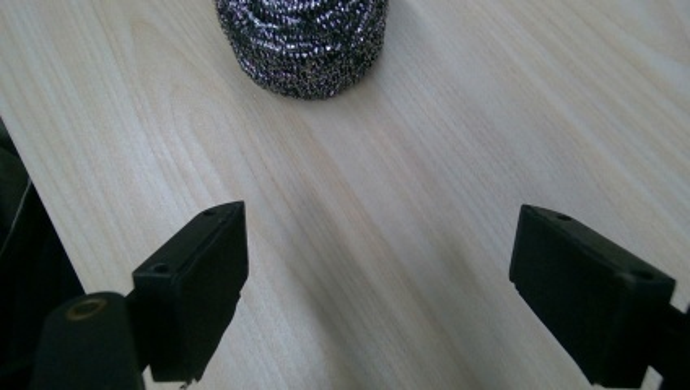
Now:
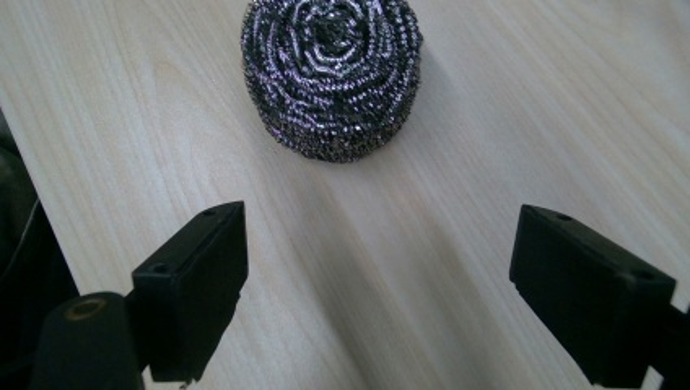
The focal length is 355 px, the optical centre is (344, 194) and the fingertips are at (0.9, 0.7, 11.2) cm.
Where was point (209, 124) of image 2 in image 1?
[187, 76]
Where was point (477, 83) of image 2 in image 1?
[448, 18]
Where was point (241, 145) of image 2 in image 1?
[220, 94]
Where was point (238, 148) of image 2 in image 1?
[217, 97]
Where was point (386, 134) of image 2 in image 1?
[358, 60]
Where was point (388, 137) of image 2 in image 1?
[361, 66]
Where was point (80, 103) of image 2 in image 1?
[60, 66]
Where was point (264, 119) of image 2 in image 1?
[237, 51]
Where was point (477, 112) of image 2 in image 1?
[450, 45]
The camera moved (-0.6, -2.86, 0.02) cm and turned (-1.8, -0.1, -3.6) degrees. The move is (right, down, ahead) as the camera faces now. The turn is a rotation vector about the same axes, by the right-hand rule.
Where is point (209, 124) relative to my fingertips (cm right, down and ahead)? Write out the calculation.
Same point in image 1: (187, 76)
Lens distortion: small
Without the rotation = (187, 76) rotated by (1.8, 0.1, 3.6) degrees = (194, 54)
Shift in y = 54 − 124 = -70 px
Pixels from centre = 54 − 194 = -140 px
Depth = (focal length × move down − pixels from centre × move ahead) / shift = (355 × (-2.86) − (-140) × 0.02) / (-70) = (-1015.3 − (-2.8)) / (-70) = -1012.5 / (-70) = 14.5 cm
Right of the camera = (x − centre x) × depth / focal length = (209 − 344) × 14.5 / 355 = -5.5 cm
Down from the camera = (y − centre y) × depth / focal length = (124 − 194) × 14.5 / 355 = -2.9 cm
Offset = (right, down, depth) − fingertips = (-5.5, -2.9, 14.5) − (0.9, 0.7, 11.2) = (-6.4, -3.6, 3.3) cm
Between the fingers? no
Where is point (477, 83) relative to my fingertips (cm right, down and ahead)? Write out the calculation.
Same point in image 1: (448, 18)
Lens distortion: small
Without the rotation = (448, 18) rotated by (1.8, 0.1, 3.6) degrees = (462, 11)
Shift in y = 11 − 83 = -72 px
Pixels from centre = 11 − 194 = -183 px
Depth = (focal length × move down − pixels from centre × move ahead) / shift = (355 × (-2.86) − (-183) × 0.02) / (-72) = (-1015.3 − (-3.66)) / (-72) = -1011.64 / (-72) = 14.1 cm
Right of the camera = (x − centre x) × depth / focal length = (477 − 344) × 14.1 / 355 = 5.3 cm
Down from the camera = (y − centre y) × depth / focal length = (83 − 194) × 14.1 / 355 = -4.4 cm
Offset = (right, down, depth) − fingertips = (5.3, -4.4, 14.1) − (0.9, 0.7, 11.2) = (4.4, -5.1, 2.9) cm
Between the fingers? no
